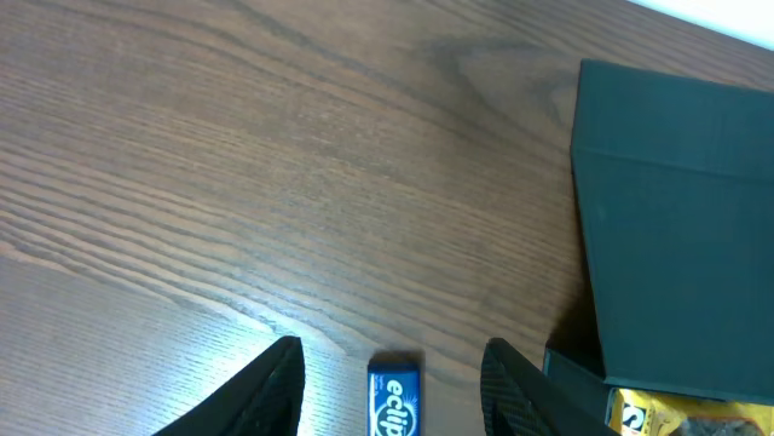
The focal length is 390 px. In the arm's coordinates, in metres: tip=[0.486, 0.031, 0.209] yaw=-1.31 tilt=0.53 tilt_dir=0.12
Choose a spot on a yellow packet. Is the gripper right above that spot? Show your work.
Yellow packet: pixel (651, 413)
Going straight down, the gripper lands at: (365, 280)
Error right in the image ≈ 0.182 m
Error up in the image ≈ -0.079 m
Image right, in the arm's axes = (cos(yaw), sin(yaw)) = (cos(-1.31), sin(-1.31)) = (0.258, -0.966)
Image up, in the arm's axes = (-sin(yaw), cos(yaw)) = (0.966, 0.258)
Move = error right * image right + error up * image up = 0.182 * (0.258, -0.966) + (-0.079) * (0.966, 0.258) = (-0.029, -0.196) m
New position = tip + move = (0.486, 0.031) + (-0.029, -0.196) = (0.457, -0.165) m
Distance to move = sqrt((-0.029)^2 + (-0.196)^2) = 0.198 m
Lined up (within 0.02 m)? 0.198 >= 0.02, so no
